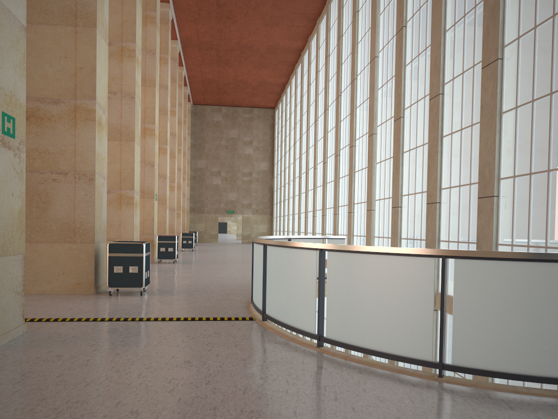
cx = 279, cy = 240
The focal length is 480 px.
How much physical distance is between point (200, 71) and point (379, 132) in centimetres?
3084

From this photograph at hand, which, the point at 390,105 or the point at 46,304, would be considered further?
the point at 390,105

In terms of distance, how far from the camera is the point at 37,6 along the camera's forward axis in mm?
13673

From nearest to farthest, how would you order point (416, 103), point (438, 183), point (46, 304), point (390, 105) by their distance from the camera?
point (46, 304) → point (438, 183) → point (416, 103) → point (390, 105)

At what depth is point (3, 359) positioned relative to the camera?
714cm

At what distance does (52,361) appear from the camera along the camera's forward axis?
23.2ft

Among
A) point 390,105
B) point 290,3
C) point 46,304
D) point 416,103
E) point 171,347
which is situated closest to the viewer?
point 171,347

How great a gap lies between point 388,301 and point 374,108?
55.2ft

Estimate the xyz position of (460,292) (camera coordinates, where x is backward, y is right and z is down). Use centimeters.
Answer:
(-644, 243, 68)

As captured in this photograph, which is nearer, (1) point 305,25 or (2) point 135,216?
(2) point 135,216

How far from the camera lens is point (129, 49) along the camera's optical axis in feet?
66.7

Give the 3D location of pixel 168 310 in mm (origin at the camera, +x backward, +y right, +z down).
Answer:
(-11593, -2653, 1657)

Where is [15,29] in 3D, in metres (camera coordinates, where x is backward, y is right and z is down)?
(-8.36, -4.57, -3.66)

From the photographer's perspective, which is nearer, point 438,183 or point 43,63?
point 43,63

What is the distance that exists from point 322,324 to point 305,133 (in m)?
33.7

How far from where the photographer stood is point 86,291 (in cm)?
1399

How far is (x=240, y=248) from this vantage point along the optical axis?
4697cm

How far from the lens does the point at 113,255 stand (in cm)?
1367

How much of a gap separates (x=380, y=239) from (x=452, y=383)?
1532 cm

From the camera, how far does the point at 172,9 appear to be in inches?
1334

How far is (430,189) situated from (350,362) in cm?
1031

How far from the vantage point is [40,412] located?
514cm

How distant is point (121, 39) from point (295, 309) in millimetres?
16577
